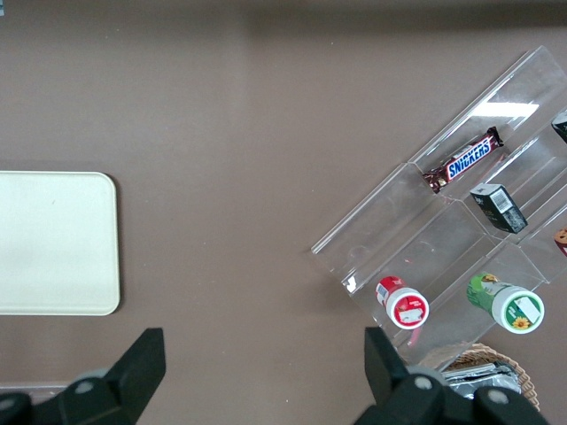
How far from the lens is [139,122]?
0.594m

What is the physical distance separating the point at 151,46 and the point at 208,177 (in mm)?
232

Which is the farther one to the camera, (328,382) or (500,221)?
(328,382)

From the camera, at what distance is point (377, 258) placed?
2.000 ft

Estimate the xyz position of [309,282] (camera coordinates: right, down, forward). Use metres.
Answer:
(0.036, 0.127, 0.617)

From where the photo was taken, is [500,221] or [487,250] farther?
[487,250]

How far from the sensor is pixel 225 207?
608 millimetres

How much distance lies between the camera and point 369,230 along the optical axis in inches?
23.98

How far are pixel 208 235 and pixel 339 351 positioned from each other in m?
0.313

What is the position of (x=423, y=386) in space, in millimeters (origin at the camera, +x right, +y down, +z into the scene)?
(37, 49, 98)

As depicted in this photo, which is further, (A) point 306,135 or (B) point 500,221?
(A) point 306,135

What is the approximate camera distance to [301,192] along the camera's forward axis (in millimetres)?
606

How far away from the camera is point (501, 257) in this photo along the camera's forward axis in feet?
1.893

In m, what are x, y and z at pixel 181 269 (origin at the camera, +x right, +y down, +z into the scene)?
(-0.189, 0.105, 0.617)

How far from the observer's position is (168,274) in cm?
61.8

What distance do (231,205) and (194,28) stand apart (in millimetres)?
297

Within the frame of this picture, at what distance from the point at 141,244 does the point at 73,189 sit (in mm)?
146

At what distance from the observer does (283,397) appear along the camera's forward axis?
2.106ft

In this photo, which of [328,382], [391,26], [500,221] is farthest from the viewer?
[328,382]

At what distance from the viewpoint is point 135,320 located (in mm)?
631

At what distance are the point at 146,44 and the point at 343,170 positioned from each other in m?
0.386

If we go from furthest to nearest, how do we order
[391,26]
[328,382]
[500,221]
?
[328,382], [391,26], [500,221]

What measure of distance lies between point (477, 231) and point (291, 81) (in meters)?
0.408
